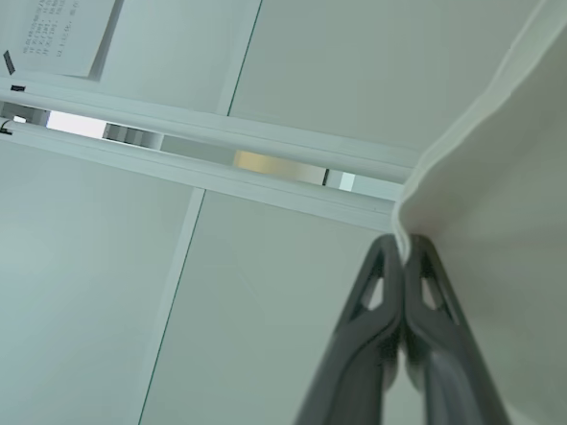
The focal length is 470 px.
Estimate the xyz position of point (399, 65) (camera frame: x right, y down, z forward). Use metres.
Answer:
(0.104, -0.133, 0.417)

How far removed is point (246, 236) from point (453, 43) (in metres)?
0.265

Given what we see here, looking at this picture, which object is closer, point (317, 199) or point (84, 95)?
point (317, 199)

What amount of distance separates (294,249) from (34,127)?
14.70 inches

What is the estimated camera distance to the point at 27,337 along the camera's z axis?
59.2 cm

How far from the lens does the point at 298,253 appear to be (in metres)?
0.454

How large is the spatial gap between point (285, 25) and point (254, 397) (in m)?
0.365

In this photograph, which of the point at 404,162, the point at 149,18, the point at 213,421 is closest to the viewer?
the point at 404,162

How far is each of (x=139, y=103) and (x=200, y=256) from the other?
0.188 metres

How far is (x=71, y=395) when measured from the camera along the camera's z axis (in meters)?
0.554

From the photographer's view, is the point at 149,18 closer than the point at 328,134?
No

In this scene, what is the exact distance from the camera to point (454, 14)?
39.7 cm

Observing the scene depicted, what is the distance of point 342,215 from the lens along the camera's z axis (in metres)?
0.438

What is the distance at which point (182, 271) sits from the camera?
50.8cm

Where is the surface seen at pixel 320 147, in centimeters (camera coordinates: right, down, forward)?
(3.6, -6.1, 44.6)

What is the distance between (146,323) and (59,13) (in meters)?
0.399

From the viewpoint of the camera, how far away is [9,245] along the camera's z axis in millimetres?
623

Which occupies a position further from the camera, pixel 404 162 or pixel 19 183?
pixel 19 183

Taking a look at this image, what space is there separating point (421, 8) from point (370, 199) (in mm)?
179

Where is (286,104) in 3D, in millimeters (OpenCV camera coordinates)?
(4, -105, 469)

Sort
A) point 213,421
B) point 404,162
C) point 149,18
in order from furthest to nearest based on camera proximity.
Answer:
point 149,18
point 213,421
point 404,162

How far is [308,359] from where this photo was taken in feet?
1.433

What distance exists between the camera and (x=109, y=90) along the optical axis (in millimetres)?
582
